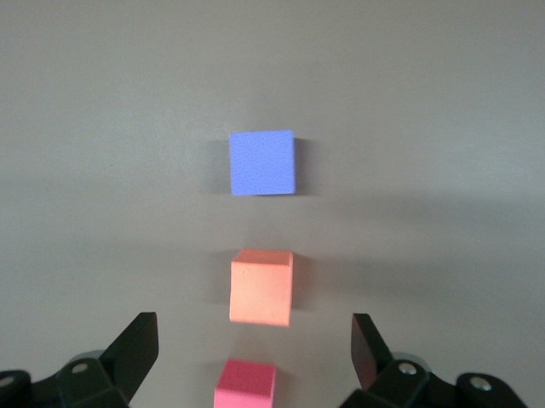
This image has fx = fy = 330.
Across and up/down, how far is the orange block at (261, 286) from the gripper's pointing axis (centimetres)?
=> 0.4 centimetres left and 3.2 centimetres down
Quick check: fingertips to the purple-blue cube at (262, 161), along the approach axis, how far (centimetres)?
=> 16.2 centimetres
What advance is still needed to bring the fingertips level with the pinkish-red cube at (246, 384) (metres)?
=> 0.188 metres
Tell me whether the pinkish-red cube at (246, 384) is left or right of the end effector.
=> Left
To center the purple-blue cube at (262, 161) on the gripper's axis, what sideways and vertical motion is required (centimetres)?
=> 0.2 centimetres left and 9.2 centimetres up
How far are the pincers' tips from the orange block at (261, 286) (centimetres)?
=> 16.7 centimetres
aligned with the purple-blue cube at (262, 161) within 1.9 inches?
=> No
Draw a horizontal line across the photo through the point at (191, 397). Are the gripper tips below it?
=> No
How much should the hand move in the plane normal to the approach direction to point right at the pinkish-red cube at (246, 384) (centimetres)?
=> 2.2 centimetres left and 15.2 centimetres down
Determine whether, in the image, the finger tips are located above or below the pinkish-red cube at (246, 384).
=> Above
